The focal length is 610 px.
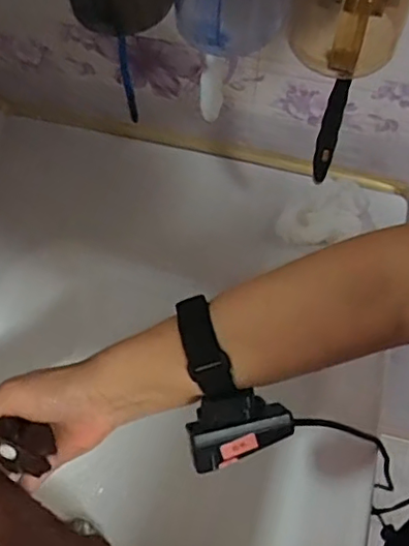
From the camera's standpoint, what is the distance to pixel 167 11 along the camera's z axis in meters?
0.403

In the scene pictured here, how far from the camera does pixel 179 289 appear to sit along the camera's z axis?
0.601 meters

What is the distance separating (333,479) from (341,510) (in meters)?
0.026

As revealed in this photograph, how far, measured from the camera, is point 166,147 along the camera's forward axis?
0.661 m

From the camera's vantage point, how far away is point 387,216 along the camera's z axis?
623 millimetres

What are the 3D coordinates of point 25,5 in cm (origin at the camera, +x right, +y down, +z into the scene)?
(-16.8, -25.1, 56.2)

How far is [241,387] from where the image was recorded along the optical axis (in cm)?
40.3

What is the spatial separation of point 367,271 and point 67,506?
41.2 cm

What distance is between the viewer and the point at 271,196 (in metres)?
0.622

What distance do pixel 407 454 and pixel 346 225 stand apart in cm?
86.8

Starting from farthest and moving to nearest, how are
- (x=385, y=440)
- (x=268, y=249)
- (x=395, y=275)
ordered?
(x=385, y=440)
(x=268, y=249)
(x=395, y=275)

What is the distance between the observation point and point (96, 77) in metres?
0.624

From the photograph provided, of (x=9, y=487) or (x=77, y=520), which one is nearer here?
(x=9, y=487)

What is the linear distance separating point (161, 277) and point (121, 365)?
0.648 ft

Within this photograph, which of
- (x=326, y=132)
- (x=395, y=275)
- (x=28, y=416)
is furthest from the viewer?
(x=326, y=132)

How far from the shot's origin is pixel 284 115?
59.9 centimetres

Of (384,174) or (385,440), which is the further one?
(385,440)

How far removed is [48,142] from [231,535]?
0.458 meters

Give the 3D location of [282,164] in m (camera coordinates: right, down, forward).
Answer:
(0.084, -0.117, 0.651)

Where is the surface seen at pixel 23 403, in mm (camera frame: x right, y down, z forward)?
(-122, 88, 409)

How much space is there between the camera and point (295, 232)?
0.605m

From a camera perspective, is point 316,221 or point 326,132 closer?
point 326,132

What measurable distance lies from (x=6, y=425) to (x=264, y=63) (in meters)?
0.374
